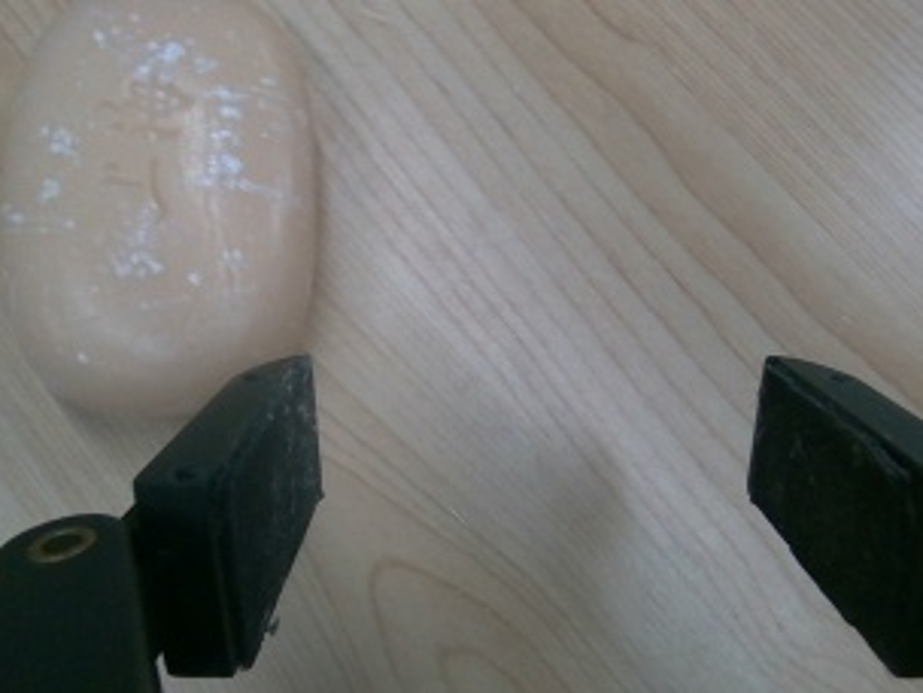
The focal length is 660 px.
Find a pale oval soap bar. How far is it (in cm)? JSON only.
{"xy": [162, 147], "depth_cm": 12.1}
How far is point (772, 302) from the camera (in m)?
0.15
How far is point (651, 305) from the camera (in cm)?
15.0
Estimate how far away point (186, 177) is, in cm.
12.0
